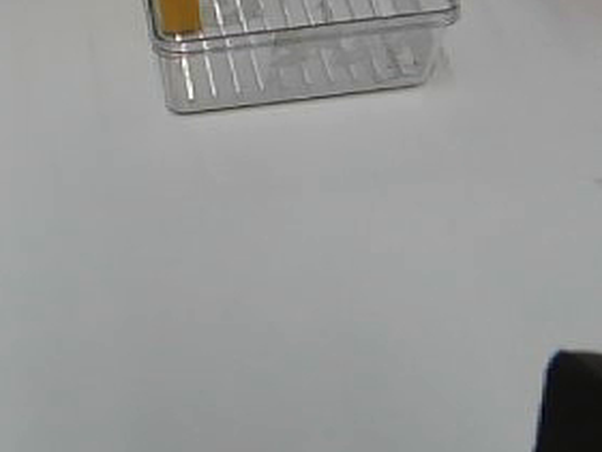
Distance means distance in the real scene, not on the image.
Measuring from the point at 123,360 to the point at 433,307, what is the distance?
12.3 centimetres

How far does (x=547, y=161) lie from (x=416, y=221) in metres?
0.068

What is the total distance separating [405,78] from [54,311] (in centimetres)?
19.5

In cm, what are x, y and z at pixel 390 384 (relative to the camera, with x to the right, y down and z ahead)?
(3.2, 5.8, 40.7)

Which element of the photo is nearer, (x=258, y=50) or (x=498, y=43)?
(x=258, y=50)

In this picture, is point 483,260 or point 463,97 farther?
point 463,97

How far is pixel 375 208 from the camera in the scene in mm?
456

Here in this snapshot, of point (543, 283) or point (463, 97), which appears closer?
point (543, 283)

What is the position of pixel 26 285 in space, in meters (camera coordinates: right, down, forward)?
(-0.110, 0.025, 0.417)

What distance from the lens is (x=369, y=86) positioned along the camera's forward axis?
0.492 meters

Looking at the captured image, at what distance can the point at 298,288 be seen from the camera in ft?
1.408

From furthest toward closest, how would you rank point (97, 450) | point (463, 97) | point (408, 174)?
point (463, 97), point (408, 174), point (97, 450)

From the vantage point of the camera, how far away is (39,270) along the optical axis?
1.387ft

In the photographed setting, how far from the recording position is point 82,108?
0.478 m

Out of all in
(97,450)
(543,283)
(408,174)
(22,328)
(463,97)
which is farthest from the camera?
(463,97)

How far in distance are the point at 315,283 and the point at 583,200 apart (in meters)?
0.122

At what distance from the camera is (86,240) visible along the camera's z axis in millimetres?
433

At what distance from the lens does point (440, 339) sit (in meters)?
0.421

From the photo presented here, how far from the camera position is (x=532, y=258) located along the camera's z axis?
448mm

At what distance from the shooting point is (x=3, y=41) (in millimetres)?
499

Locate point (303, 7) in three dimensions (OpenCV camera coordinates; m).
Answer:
(0.001, -0.109, 0.528)

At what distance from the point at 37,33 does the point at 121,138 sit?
8.2 cm

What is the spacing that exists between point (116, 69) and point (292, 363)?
0.174 meters
